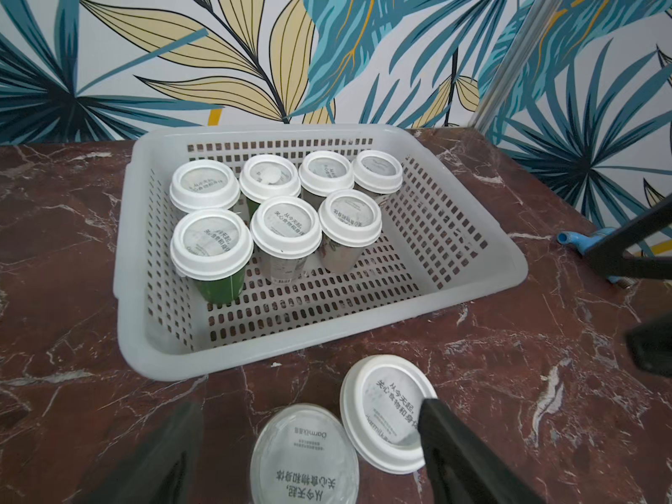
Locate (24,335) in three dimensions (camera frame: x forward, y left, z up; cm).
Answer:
(23.4, 28.8, -7.3)

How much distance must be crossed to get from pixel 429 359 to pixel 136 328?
0.282m

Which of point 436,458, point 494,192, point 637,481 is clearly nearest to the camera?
point 436,458

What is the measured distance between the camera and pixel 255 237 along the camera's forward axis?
26.9 cm

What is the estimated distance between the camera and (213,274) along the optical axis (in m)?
0.234

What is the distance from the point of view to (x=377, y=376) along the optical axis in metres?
0.221

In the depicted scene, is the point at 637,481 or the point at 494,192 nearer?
the point at 637,481

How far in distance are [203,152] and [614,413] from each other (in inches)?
20.91

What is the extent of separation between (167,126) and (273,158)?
284mm

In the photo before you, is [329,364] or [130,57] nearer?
[329,364]

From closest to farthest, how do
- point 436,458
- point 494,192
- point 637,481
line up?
1. point 436,458
2. point 637,481
3. point 494,192

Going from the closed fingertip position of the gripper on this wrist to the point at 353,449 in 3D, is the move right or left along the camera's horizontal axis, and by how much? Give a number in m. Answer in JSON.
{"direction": "right", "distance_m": 0.020}

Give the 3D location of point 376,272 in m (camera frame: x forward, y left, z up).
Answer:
(0.374, -0.050, -0.025)

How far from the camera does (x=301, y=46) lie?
1.625 feet

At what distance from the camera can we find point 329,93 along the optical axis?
577 millimetres

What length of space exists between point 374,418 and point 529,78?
2.645 ft

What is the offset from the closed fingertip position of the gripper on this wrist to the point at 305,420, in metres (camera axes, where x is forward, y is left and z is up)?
(0.106, 0.013, -0.063)

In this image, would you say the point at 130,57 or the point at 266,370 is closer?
the point at 266,370

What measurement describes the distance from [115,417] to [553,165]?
876mm

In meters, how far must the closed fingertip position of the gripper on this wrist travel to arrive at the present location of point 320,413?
0.127

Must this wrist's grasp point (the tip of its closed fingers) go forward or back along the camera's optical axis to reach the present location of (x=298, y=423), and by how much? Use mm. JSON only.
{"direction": "forward", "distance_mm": 104}

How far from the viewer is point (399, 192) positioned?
41.8cm

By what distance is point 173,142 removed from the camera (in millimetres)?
299

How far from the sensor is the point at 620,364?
0.382 meters

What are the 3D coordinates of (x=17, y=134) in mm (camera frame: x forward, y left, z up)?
(391, 496, 171)

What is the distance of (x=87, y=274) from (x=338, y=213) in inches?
11.14

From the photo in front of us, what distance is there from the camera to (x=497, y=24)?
2.109 ft
